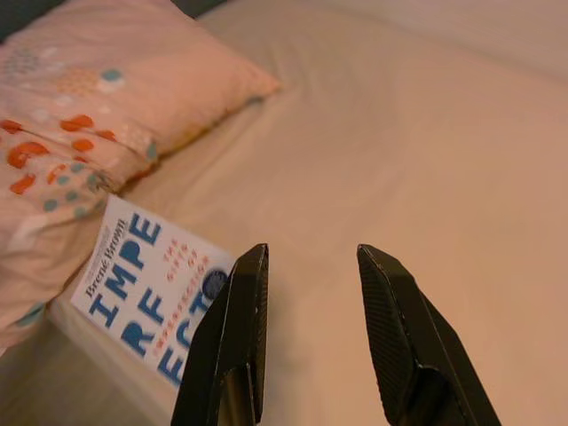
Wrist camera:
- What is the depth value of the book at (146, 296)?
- About 41.0 cm
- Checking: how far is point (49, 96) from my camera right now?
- About 48.2 cm
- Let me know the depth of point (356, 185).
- About 52.7 cm
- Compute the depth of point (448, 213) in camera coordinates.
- About 48.8 cm
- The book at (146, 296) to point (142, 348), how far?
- About 5.5 cm
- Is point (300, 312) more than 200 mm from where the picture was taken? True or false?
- True
